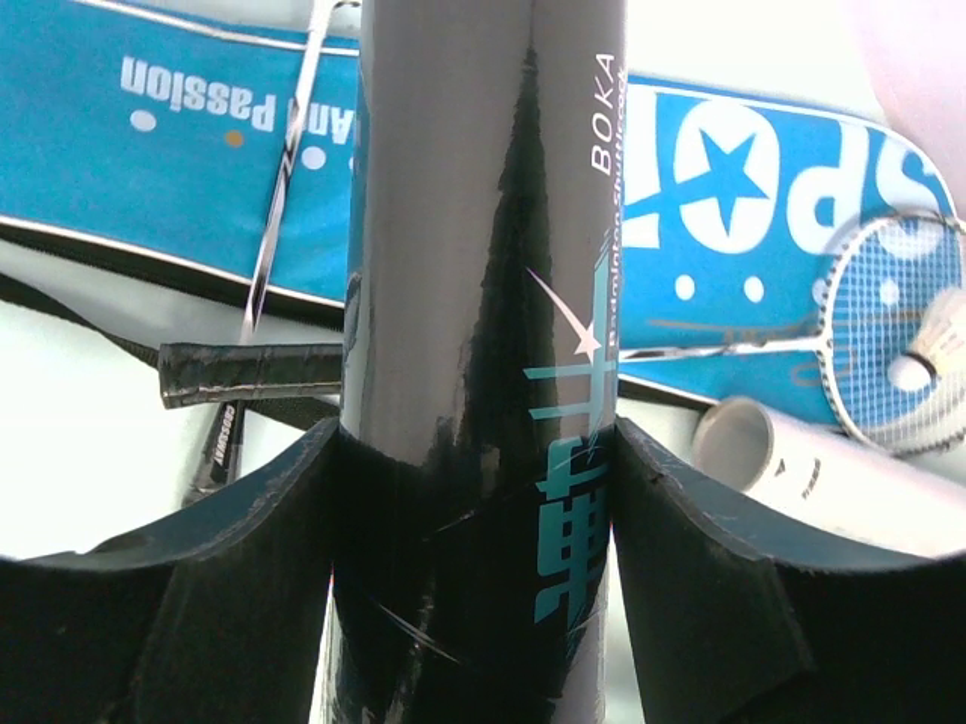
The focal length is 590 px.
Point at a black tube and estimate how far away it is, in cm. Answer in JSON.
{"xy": [480, 388], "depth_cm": 11.3}
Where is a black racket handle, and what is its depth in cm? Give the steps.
Pixel: (196, 373)
Endpoints: (249, 346), (249, 400)
Size in the image = 400 - 346 = 54 px
Physical size: about 2.5 cm
Depth = focal length * physical size / size in the image = 590 * 2.5 / 54 = 27.3 cm
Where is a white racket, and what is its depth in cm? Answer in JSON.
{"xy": [897, 260], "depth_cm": 45.8}
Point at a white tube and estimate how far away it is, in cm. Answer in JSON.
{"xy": [803, 471], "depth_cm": 35.2}
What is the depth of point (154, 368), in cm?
28.4
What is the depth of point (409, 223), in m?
0.116
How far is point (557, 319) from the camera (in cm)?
11.7
